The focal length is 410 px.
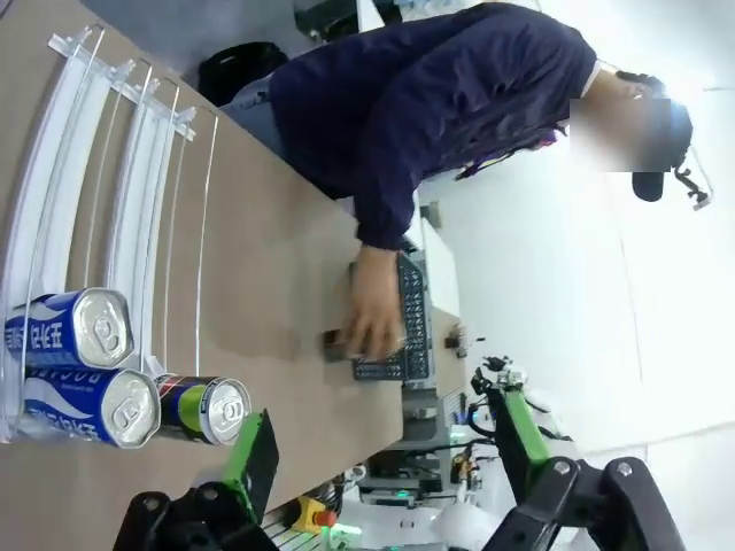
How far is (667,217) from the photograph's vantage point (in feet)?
11.437

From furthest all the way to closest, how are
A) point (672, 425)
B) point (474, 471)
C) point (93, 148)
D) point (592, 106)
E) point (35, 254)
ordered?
point (672, 425) > point (474, 471) > point (592, 106) > point (93, 148) > point (35, 254)

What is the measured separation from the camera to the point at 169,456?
0.408m

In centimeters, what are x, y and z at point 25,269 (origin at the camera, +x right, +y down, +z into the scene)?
(-30.2, -2.4, 26.7)

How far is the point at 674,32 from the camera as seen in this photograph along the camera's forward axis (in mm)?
3171

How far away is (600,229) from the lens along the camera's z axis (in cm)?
381.7

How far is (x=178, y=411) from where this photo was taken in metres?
0.298

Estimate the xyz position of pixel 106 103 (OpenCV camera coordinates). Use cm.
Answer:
(-29.7, -21.2, 35.5)

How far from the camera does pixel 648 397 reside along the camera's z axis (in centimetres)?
332.3

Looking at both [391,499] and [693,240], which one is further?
[693,240]

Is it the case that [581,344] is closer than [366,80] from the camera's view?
No

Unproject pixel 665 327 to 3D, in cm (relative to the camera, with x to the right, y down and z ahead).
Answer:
(281.1, 30.1, 335.8)

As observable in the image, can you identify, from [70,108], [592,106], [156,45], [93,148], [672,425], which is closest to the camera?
[70,108]

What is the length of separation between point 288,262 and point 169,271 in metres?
0.285

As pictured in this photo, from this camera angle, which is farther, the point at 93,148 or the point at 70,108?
the point at 93,148

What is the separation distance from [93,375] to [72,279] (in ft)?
0.523

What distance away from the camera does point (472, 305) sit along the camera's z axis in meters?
4.279

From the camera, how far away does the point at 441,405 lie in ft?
8.971

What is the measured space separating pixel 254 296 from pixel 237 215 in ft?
0.414

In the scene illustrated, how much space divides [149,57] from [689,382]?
14.550ft

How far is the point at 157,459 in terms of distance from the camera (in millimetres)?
391

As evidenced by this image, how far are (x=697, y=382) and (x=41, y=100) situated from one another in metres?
4.556

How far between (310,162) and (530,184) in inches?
155.88
